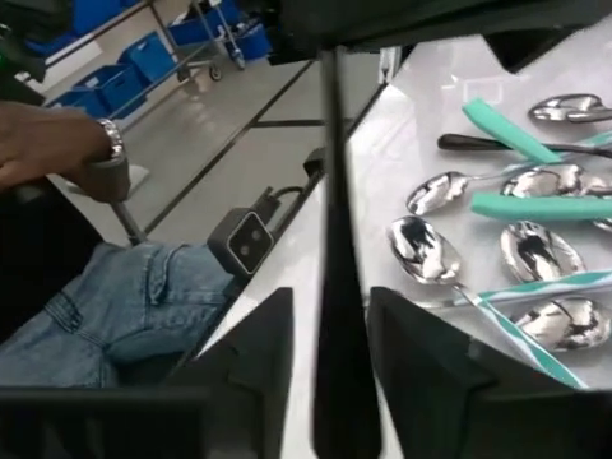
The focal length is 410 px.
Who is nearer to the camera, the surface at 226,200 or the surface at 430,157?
the surface at 430,157
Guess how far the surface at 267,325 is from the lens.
approximately 8 cm
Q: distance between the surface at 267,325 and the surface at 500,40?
approximately 14 cm
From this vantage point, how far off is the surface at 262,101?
approximately 278 cm
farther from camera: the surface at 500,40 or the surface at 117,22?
the surface at 117,22
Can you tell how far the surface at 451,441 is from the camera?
approximately 6 cm
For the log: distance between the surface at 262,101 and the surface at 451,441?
approximately 288 cm
